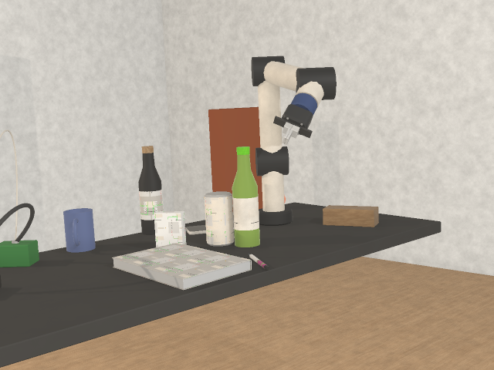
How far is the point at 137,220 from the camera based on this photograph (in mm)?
4978

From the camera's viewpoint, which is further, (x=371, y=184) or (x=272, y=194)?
(x=371, y=184)

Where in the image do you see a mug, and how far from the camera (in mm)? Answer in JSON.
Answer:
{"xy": [79, 230], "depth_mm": 1430}

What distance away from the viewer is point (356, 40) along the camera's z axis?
154.39 inches

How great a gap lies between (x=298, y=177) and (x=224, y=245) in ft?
9.746

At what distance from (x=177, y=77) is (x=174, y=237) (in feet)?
12.495

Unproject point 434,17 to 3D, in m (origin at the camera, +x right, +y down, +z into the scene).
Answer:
(1.102, -0.984, 3.566)

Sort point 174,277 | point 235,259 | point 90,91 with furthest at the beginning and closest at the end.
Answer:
point 90,91
point 235,259
point 174,277

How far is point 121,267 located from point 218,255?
0.203 metres

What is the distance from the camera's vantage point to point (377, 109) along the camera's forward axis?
12.759 ft

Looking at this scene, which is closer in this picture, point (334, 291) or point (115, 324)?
point (115, 324)

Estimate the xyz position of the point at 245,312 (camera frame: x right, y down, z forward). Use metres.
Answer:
(-0.006, 0.652, 3.107)

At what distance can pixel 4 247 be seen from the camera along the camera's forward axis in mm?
1316

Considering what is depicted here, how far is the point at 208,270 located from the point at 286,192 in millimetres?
3322

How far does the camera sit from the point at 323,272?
3766mm

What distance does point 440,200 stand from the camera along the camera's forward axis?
369.1cm

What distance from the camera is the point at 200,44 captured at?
4.825 m

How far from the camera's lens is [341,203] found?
13.635ft

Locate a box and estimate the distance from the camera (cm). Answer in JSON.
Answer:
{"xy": [170, 227], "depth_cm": 139.6}
